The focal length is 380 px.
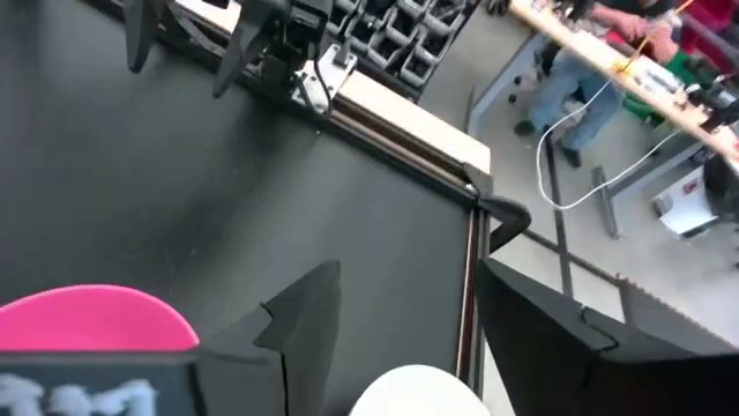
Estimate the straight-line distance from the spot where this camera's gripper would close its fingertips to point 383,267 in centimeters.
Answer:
36.2

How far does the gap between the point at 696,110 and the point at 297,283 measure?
2.510 metres

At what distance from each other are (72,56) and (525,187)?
7.286 ft

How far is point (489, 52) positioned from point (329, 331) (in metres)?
3.438

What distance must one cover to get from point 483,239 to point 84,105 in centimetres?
53.3

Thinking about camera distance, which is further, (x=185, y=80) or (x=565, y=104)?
(x=565, y=104)

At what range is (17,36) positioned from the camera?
430mm

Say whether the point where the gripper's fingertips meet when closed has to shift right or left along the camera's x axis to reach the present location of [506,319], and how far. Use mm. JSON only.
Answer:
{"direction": "right", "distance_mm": 21}

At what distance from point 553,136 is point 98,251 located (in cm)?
277.0

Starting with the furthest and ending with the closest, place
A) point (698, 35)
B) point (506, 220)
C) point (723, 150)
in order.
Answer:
point (698, 35) > point (723, 150) > point (506, 220)

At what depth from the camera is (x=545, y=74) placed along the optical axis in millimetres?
2495

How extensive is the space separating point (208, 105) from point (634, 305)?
2.370 metres

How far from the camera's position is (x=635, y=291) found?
211.2cm

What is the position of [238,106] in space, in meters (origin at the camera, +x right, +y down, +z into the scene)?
(-0.185, -0.141, 0.516)

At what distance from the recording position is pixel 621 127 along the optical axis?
3440mm

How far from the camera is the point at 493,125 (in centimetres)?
250.6

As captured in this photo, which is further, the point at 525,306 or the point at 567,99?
the point at 567,99

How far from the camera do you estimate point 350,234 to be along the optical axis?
1.555 ft

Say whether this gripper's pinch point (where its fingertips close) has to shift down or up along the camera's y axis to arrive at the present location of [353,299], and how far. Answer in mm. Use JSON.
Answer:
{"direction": "down", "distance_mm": 86}

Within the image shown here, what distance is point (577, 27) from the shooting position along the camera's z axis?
6.095 ft

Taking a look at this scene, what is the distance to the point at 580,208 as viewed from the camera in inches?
93.30

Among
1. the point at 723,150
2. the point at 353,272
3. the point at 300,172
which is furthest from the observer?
the point at 723,150

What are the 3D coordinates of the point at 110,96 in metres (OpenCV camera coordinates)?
(-0.311, -0.132, 0.438)

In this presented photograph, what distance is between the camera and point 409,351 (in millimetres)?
417

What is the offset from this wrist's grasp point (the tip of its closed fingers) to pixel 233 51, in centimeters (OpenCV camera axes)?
(-11.3, -13.5, 16.5)

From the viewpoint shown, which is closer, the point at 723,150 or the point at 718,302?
the point at 723,150

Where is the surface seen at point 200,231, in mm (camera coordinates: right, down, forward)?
(-182, 25, 394)
